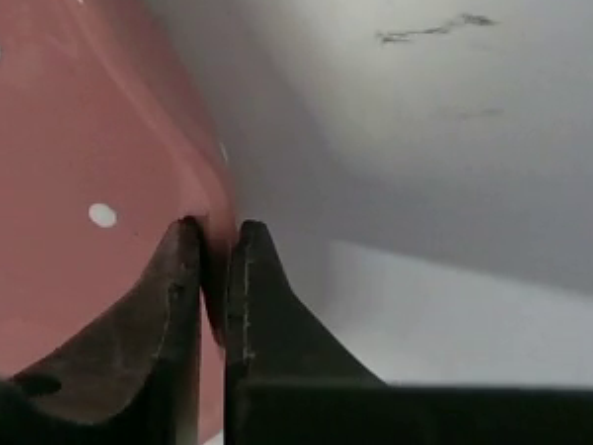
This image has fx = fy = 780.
Prompt: closer one? the spot at (60, 194) / the spot at (297, 48)
Tell me briefly.
Response: It looks like the spot at (297, 48) is nearer.

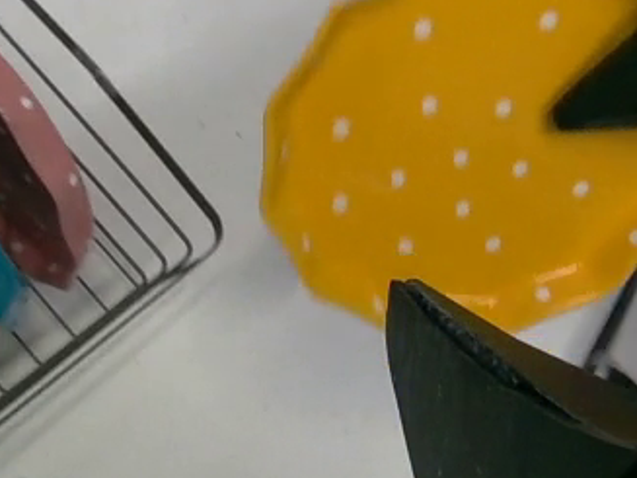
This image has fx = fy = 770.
Prompt: closer one? the spot at (182, 332) / the spot at (410, 215)
Tell me briefly.
Response: It looks like the spot at (410, 215) is nearer.

